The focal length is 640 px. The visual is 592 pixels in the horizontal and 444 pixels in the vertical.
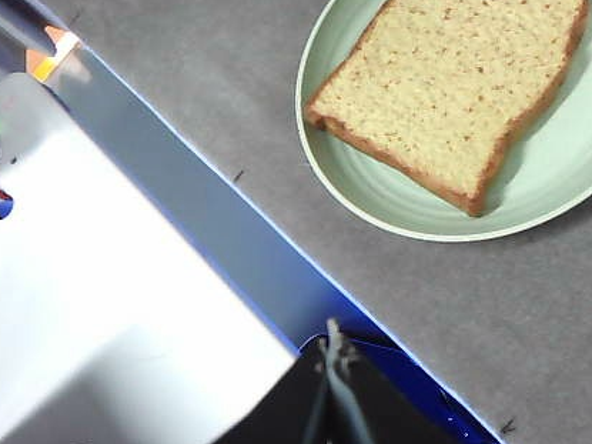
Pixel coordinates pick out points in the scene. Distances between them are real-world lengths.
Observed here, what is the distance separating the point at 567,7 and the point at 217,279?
9.72 inches

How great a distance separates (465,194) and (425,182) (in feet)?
0.079

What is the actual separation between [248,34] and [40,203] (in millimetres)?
188

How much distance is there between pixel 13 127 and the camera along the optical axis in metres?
0.505

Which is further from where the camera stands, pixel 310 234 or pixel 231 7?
pixel 231 7

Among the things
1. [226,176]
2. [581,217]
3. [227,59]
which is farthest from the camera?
[227,59]

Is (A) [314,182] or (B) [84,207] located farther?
(B) [84,207]

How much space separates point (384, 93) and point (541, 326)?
150 mm

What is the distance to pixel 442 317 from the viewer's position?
1.088ft

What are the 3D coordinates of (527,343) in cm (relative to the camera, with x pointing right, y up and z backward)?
(11.3, -6.0, -30.9)

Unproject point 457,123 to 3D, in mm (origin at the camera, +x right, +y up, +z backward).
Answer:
(85, 52, -336)

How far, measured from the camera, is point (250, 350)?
14.50 inches

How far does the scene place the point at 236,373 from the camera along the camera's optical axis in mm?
367

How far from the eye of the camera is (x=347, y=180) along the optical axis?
1.206 feet

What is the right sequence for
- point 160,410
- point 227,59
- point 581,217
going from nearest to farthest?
point 581,217 → point 160,410 → point 227,59

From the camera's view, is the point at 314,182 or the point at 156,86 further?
the point at 156,86

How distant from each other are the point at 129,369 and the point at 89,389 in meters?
0.030

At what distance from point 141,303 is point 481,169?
0.221 metres

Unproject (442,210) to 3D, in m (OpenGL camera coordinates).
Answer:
(0.079, 0.006, -0.340)

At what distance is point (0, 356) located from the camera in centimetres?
43.9

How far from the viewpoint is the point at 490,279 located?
32.7cm

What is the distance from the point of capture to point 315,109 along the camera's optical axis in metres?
0.369

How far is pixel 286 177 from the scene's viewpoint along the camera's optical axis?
0.399 metres
